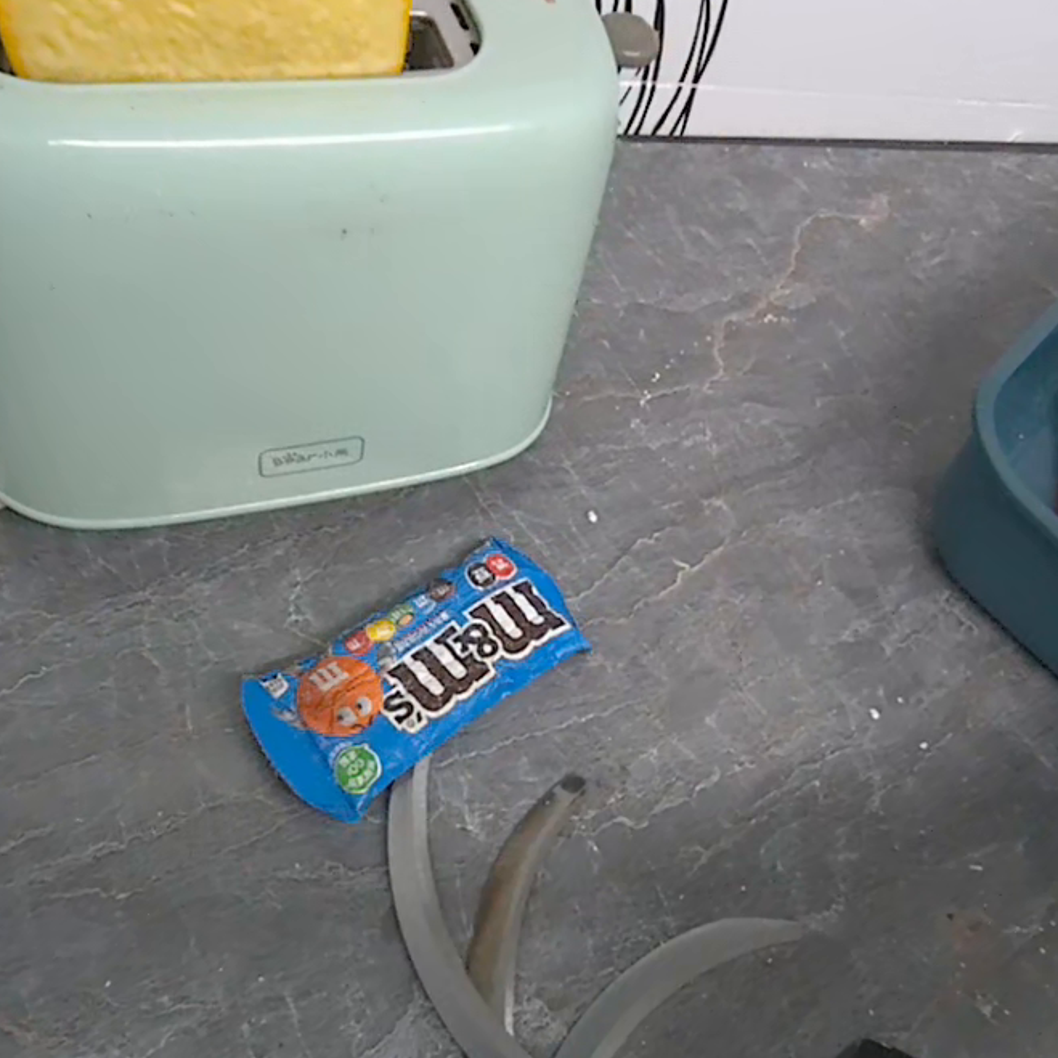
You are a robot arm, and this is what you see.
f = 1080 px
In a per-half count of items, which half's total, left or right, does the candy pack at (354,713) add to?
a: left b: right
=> a: left
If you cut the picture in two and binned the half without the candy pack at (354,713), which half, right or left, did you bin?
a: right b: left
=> a: right
